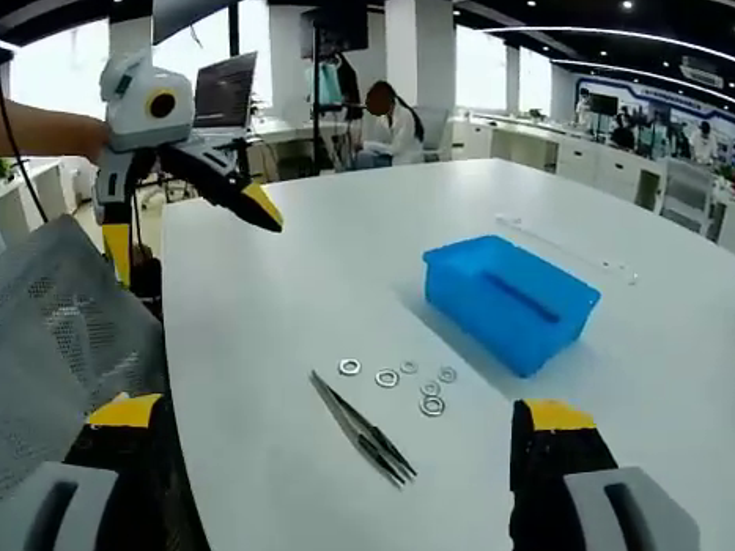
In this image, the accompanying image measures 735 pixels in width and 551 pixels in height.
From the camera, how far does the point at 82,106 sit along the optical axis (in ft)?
8.410

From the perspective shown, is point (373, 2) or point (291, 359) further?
point (373, 2)

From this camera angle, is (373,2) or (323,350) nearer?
(323,350)

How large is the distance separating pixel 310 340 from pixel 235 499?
0.166 metres

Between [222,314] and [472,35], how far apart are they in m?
5.758

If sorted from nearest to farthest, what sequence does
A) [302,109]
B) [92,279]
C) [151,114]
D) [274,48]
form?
[151,114] < [92,279] < [302,109] < [274,48]

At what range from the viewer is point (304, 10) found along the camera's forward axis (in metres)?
3.268

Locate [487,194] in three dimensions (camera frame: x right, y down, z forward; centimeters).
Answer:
(28.5, -18.8, 73.8)

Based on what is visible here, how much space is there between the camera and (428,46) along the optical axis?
3.505 meters

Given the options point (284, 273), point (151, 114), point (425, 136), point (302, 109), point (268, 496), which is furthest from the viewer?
point (302, 109)

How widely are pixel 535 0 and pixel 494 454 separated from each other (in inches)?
207.73

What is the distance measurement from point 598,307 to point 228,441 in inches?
16.56

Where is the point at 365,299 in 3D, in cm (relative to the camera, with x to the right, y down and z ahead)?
(-0.2, 2.7, 36.6)

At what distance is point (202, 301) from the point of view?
351mm

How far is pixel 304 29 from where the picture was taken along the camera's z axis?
5.559ft

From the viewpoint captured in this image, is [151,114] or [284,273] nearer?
[151,114]

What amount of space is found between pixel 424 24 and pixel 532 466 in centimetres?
463.2

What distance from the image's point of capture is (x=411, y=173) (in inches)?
35.07

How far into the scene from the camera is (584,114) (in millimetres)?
3775

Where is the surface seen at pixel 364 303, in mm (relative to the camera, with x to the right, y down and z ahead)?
(-3, 30, 361)

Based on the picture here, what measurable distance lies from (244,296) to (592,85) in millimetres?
7286

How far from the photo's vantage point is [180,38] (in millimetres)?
2726

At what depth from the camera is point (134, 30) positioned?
2.441 m
